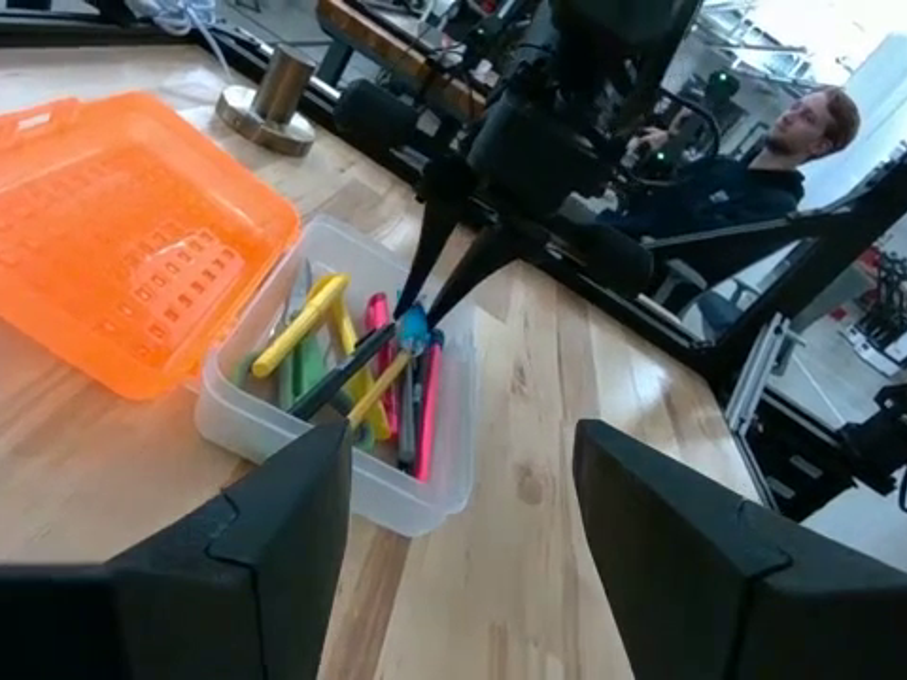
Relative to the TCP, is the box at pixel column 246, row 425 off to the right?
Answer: Nope
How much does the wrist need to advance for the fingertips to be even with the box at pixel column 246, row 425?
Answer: Still 13.2 centimeters.
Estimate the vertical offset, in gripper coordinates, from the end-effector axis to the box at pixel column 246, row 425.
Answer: Go 6.3 centimeters down.
